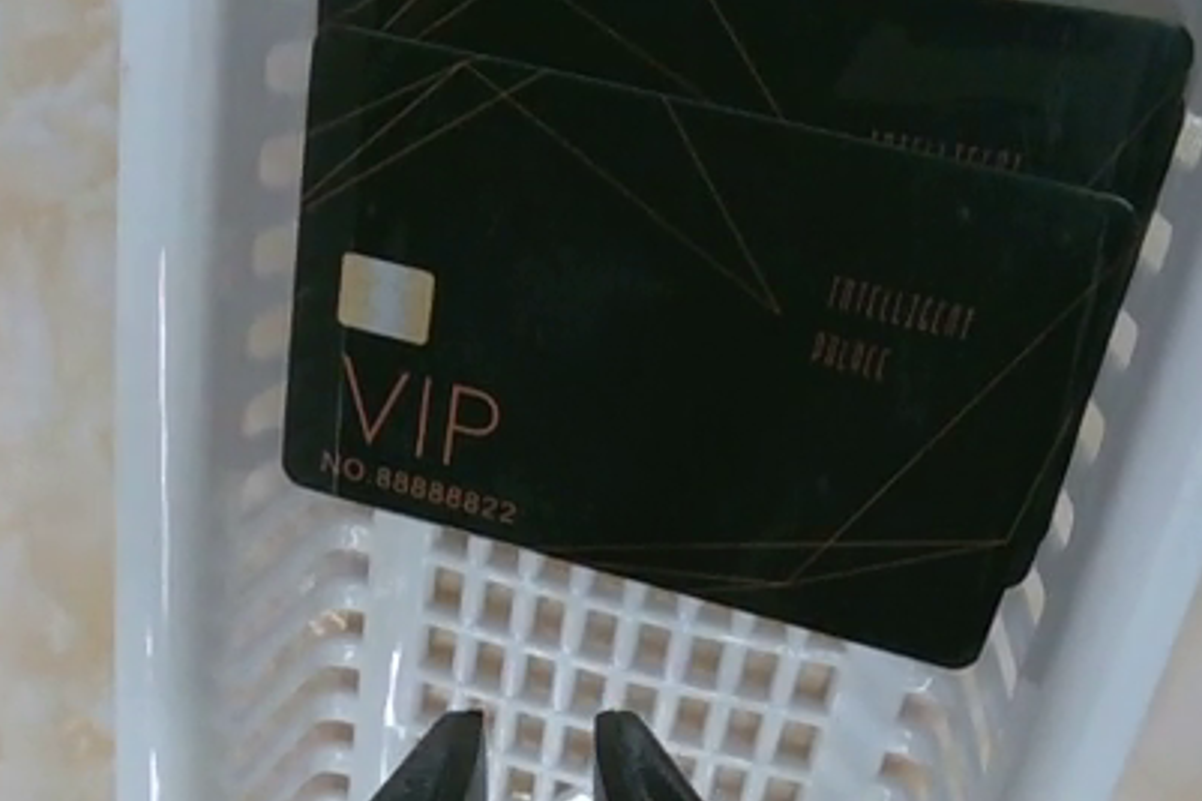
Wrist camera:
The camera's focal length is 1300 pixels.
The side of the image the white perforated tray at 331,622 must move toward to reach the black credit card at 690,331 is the right.
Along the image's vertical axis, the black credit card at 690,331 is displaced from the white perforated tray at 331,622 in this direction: up.
